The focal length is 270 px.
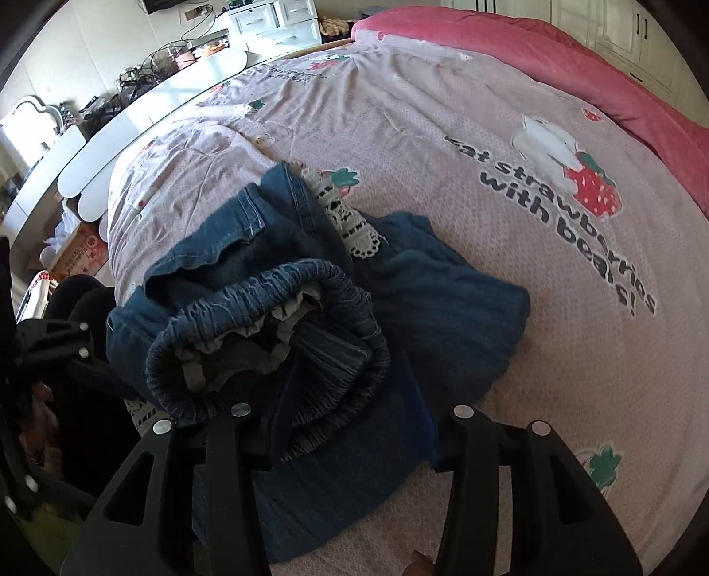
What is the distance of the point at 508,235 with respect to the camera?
0.169m

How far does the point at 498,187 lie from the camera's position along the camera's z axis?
193 mm

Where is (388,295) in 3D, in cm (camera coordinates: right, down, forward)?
(1.8, 0.2, 13.2)

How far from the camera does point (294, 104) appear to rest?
34.1 cm

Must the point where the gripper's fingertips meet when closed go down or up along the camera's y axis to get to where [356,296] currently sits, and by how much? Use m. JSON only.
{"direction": "up", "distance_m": 0.035}

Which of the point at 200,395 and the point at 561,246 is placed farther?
the point at 561,246

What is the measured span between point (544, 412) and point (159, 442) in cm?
16.8

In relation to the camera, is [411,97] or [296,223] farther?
[411,97]

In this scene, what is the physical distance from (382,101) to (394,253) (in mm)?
287

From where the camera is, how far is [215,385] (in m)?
0.102

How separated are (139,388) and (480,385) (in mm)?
164

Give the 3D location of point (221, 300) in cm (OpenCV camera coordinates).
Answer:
(-4.9, 0.3, 9.5)

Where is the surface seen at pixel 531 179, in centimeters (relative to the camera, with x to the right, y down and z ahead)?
(16.3, -10.2, 19.2)

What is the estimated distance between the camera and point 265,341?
0.106 metres

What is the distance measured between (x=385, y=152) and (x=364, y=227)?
0.133 metres

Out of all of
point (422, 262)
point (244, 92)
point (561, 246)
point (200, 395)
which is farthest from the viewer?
point (244, 92)

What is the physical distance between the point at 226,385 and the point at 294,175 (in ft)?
0.400

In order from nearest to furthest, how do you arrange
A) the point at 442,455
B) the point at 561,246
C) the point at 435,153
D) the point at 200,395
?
the point at 442,455 → the point at 200,395 → the point at 561,246 → the point at 435,153

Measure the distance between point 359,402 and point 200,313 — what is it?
0.238 feet

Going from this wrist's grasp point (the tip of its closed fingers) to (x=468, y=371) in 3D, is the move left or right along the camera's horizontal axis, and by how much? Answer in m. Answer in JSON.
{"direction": "right", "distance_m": 0.048}

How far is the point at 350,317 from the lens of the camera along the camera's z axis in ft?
0.346

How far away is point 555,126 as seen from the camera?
228 millimetres

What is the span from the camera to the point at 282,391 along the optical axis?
86 millimetres

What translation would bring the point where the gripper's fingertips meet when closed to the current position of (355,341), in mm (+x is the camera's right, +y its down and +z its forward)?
(1, -17, -24)

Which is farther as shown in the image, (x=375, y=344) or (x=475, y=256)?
(x=475, y=256)

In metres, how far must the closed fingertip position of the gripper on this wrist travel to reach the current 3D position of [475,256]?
0.107

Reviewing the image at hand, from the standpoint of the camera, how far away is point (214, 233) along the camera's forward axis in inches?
5.10
